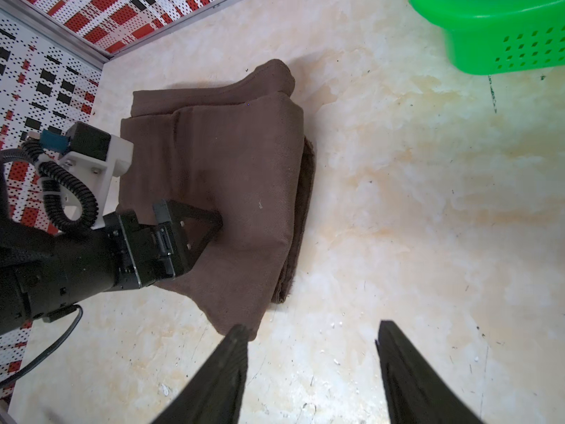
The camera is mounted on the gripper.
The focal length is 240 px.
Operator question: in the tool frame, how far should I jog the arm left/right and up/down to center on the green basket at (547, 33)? Right 15.7 cm, up 11.6 cm.
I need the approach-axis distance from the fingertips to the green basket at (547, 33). About 12.8 cm.
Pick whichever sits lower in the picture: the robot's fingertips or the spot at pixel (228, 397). The spot at pixel (228, 397).
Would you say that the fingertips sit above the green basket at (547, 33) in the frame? No.
